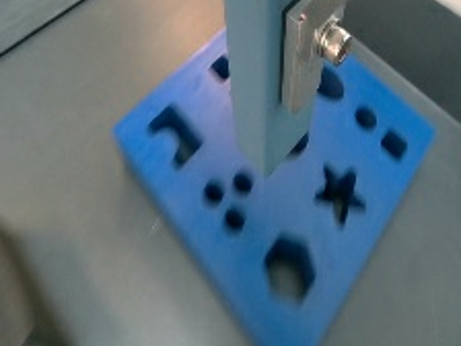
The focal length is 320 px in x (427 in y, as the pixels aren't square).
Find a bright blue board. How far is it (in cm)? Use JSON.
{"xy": [320, 219], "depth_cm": 27.7}
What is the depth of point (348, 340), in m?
0.28
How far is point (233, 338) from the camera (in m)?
0.28
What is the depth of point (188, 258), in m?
0.31
